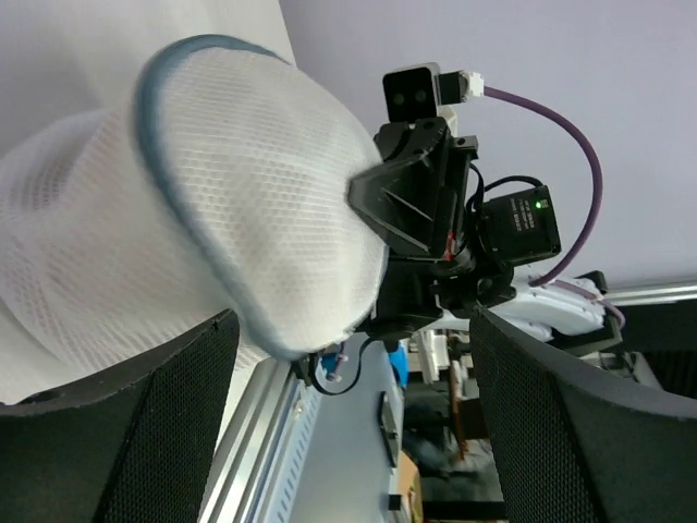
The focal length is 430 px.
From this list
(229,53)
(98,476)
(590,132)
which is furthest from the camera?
(590,132)

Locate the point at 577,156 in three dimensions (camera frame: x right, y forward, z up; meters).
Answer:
(0.363, 0.689, 0.174)

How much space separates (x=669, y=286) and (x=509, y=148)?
0.42 m

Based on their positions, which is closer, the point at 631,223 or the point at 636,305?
the point at 631,223

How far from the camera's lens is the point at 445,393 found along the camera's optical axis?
3.29 metres

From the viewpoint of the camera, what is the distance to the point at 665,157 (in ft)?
2.20

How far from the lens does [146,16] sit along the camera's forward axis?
0.30 metres

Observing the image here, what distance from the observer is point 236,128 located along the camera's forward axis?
175 millimetres

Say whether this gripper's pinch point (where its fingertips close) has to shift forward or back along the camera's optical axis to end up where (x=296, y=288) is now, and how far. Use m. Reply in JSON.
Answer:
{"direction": "forward", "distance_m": 0.041}

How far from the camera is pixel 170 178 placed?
6.01 inches

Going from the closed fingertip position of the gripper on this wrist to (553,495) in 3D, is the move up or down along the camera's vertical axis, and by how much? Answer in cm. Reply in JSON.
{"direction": "down", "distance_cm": 2.8}

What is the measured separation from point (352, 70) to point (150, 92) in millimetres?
568

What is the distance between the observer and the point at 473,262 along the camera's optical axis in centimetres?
38.0

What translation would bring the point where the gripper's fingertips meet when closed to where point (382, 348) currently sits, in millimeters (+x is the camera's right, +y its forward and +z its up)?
(61, 751, -160)

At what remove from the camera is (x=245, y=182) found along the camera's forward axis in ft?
0.56

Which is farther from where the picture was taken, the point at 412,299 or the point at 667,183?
the point at 667,183

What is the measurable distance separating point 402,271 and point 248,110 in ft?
1.06

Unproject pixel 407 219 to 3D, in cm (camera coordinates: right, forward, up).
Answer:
(3.4, 27.2, 2.8)

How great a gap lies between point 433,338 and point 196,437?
1361 mm

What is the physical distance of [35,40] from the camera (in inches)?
8.50

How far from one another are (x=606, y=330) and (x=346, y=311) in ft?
1.38

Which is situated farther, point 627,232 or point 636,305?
point 636,305

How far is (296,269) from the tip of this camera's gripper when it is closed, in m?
0.05

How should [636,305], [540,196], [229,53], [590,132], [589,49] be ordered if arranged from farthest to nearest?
[636,305] → [590,132] → [589,49] → [540,196] → [229,53]

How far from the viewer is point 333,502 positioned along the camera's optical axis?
0.53 metres

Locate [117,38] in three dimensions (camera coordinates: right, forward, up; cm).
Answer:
(-15.3, 27.2, 14.4)

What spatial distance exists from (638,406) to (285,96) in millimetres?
190
